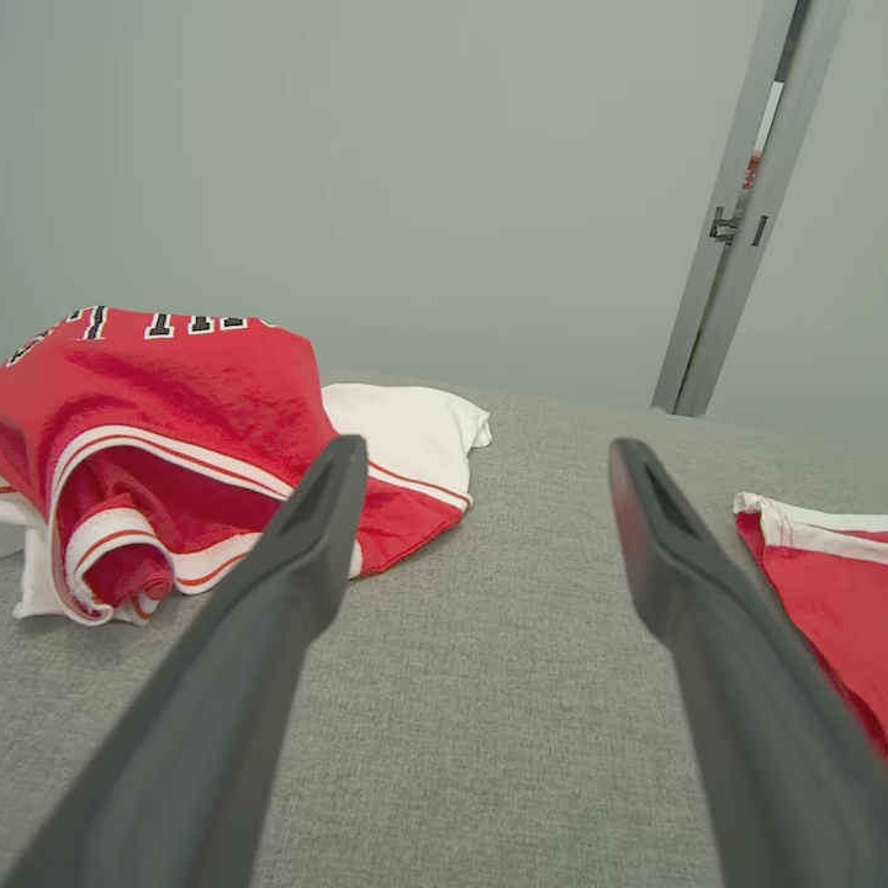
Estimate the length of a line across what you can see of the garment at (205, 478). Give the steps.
Physical span ~ 13.4 cm
Edge pixels: (196, 592), (219, 317)
Span in pixels = sqrt((219 - 196)**2 + (592 - 317)**2) = 276 px
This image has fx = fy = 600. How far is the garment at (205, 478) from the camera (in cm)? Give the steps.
Depth = focal length * physical span / span in pixels = 600 * 13.4 / 276 = 29.1 cm
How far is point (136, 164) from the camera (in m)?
0.72
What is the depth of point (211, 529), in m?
0.28
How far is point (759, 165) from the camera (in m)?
0.67
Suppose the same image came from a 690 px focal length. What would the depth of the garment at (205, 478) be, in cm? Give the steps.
Depth = focal length * physical span / span in pixels = 690 * 13.4 / 276 = 33.5 cm
